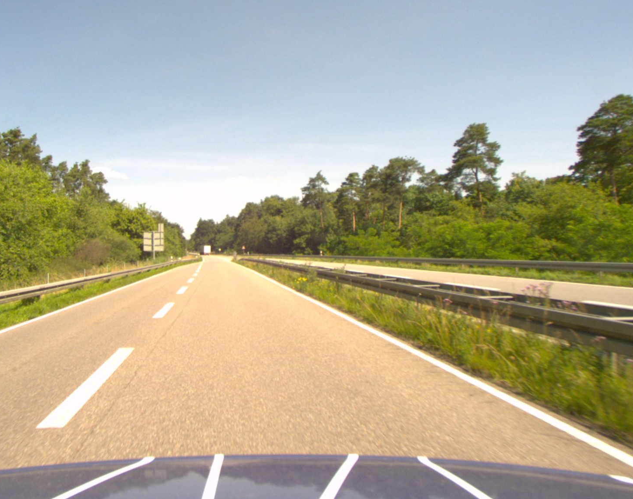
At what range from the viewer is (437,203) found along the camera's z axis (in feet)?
256

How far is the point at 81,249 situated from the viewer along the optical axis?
31.9 meters

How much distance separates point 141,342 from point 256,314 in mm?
3841

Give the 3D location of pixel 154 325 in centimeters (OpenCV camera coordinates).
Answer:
(-383, 180, 871)

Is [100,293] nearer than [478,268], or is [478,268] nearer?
[100,293]

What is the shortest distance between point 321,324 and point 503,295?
766 centimetres

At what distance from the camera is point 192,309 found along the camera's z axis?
1113 cm

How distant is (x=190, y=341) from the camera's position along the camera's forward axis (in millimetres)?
7186

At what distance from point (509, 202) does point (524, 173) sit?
14.9 m

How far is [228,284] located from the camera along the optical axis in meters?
19.8

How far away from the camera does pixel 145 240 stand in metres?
42.3

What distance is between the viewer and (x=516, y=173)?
272 feet

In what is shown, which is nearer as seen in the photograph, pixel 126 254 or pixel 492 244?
pixel 492 244

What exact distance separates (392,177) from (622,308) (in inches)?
2487

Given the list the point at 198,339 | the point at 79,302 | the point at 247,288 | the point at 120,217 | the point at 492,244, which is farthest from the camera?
the point at 120,217

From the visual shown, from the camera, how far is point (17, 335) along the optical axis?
24.2ft

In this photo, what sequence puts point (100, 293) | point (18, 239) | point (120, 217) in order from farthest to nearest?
point (120, 217) → point (18, 239) → point (100, 293)

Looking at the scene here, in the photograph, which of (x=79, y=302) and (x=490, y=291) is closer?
(x=79, y=302)

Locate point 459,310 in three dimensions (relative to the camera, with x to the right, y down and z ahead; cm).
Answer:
(199, 92, 658)

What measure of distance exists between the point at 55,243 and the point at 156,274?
8753 mm

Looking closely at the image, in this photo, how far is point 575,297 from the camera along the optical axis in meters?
13.8

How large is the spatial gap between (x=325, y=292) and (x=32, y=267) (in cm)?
2108

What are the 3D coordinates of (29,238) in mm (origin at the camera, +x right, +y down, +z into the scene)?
(-20410, -780, 24299)
